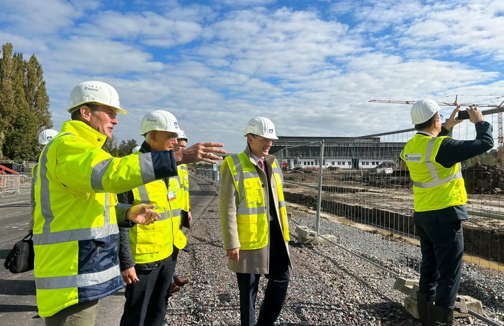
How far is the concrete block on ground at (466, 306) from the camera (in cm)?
366.0
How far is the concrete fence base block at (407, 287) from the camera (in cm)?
407.8
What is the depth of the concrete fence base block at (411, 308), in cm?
380.4
